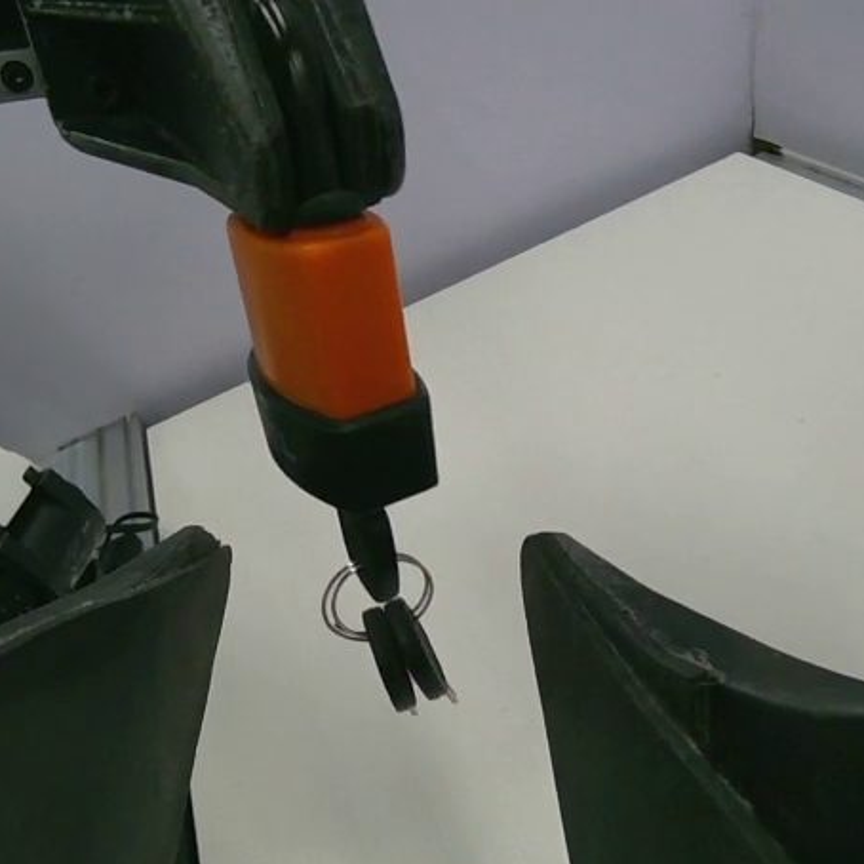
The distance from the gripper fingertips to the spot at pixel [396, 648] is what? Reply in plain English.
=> approx 0.9 inches
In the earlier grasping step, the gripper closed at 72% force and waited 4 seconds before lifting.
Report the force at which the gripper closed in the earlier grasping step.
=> The gripper closed at 72% force.
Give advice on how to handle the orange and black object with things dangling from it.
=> Grip it firmly by its orange body and move it slowly so the dangling parts don't swing.
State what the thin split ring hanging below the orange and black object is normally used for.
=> It is normally used to hold keys or other small items together.
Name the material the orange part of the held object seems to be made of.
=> Smooth plastic
